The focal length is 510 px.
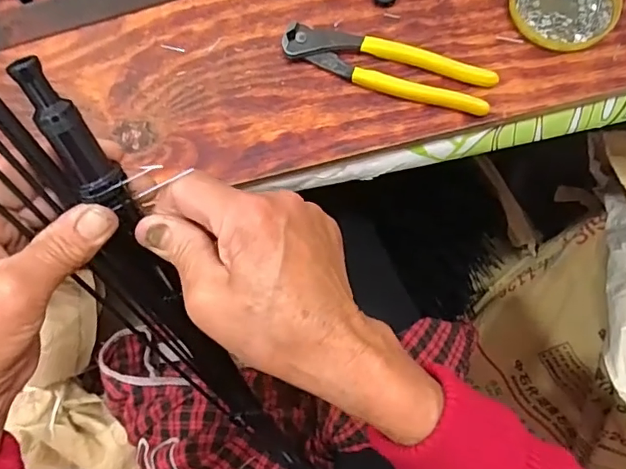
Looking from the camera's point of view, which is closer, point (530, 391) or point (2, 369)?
point (2, 369)

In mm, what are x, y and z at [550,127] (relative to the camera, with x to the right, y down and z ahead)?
(198, -90, 422)

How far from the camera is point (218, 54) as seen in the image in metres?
0.415

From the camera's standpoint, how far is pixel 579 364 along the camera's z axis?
0.864 m

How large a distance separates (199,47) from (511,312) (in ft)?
2.515

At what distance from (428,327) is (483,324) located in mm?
549

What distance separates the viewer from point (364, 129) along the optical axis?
39.1 centimetres

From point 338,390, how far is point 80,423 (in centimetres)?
69.3

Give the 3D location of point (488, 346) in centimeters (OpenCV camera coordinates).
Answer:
(34.1, 21.8, 99.1)

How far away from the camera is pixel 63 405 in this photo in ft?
2.574

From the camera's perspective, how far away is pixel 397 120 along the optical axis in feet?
1.291

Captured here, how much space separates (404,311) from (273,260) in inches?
13.64

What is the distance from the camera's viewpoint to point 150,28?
42.6cm

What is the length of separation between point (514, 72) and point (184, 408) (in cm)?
41.6

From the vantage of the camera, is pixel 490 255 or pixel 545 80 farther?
pixel 490 255

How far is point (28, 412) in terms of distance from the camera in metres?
0.769

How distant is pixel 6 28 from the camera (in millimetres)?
421

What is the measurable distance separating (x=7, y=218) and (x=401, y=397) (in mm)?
201

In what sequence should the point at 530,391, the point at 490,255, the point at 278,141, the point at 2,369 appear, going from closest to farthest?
the point at 2,369 → the point at 278,141 → the point at 530,391 → the point at 490,255

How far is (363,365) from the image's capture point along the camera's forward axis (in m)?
0.231

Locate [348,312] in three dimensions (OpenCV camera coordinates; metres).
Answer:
(0.017, 0.037, 0.243)

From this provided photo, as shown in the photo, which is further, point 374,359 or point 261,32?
point 261,32

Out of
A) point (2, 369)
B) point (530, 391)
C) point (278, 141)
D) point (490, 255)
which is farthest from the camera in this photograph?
point (490, 255)
